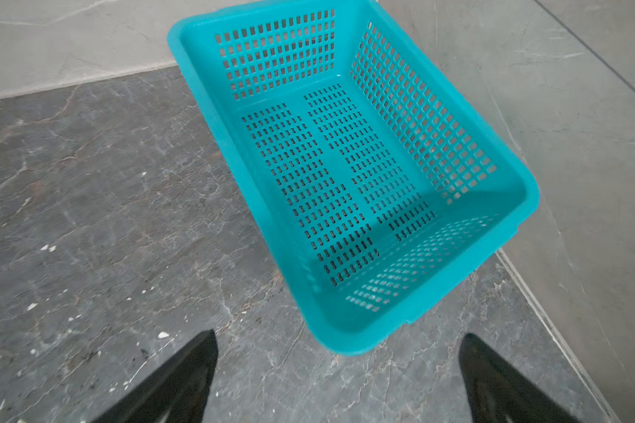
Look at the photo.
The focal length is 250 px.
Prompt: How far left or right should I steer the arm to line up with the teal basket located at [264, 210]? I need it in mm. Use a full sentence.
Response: The left/right gap between the gripper fingers and the teal basket located at [264, 210] measures 58 mm left.

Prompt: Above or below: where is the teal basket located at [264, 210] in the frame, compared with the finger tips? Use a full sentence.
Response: The teal basket located at [264, 210] appears above the finger tips in the frame.

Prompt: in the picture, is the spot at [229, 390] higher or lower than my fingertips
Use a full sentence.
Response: The spot at [229, 390] is lower in the picture.

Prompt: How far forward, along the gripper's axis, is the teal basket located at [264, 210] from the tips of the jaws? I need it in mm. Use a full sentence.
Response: For the fingertips to be even with the teal basket located at [264, 210], the arm must advance 111 mm.

